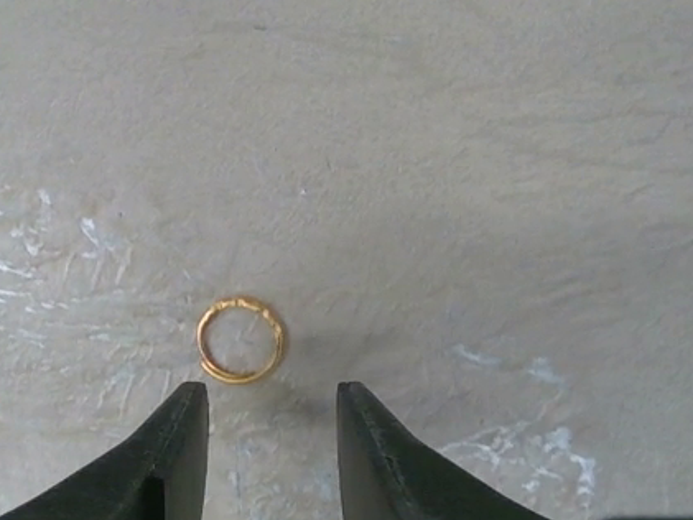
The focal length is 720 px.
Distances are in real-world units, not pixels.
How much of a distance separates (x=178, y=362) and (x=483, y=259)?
0.08 meters

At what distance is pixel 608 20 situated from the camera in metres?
0.17

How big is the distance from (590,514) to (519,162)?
0.292 ft

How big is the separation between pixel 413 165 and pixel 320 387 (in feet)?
0.19

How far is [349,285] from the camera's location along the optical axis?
17.2 cm

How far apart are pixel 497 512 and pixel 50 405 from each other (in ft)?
0.42

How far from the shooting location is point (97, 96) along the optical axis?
0.17m

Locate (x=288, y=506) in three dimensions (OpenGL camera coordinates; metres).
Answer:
(-0.015, -0.062, -0.175)

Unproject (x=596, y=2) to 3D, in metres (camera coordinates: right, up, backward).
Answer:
(0.055, 0.057, -0.170)

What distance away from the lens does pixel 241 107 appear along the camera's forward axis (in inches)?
6.57

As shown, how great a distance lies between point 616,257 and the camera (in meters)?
0.17

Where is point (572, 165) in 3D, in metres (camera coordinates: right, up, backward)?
(0.051, 0.021, -0.172)

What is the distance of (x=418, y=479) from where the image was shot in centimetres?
9.0

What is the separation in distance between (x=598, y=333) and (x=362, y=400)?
0.07m

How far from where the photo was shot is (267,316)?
170mm

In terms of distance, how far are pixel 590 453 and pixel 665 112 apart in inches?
3.23

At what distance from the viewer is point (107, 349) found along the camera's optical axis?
0.17 meters

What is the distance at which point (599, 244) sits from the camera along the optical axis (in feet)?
0.57
